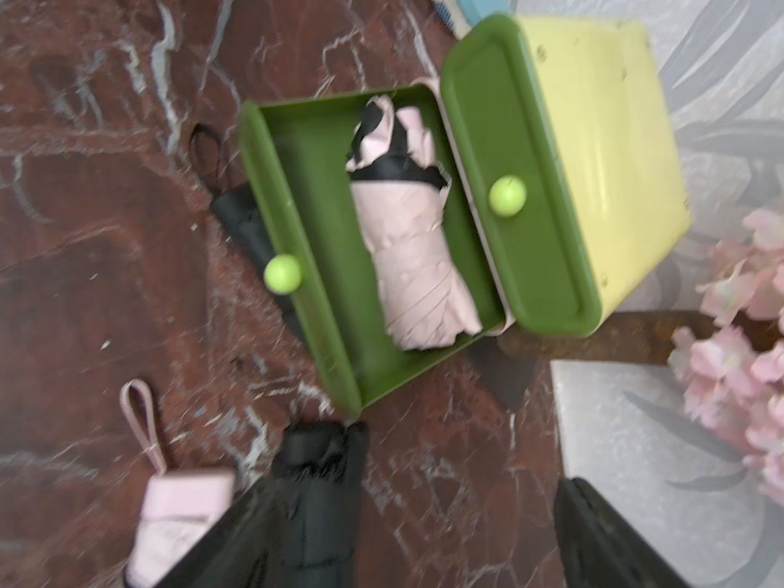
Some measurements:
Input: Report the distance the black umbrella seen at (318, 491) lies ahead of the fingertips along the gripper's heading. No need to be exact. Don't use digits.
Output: one hundred twenty-eight millimetres
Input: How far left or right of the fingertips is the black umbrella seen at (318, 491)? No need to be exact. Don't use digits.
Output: eighty millimetres to the left
